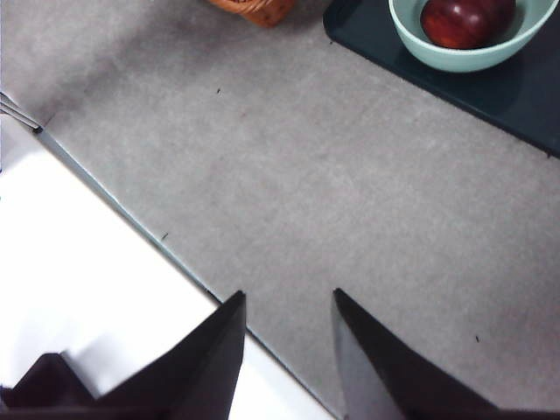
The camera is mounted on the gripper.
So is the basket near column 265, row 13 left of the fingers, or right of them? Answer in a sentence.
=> That's left.
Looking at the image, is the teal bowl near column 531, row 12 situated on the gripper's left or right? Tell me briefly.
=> Confirmed: right.
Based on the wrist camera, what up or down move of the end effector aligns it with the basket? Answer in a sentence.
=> It's 11cm up.
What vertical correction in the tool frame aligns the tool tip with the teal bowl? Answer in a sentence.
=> That's 10cm up, gripper frame.
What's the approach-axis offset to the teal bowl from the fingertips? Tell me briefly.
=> Approximately 23cm.
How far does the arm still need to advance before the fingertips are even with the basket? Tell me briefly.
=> 32cm ahead.
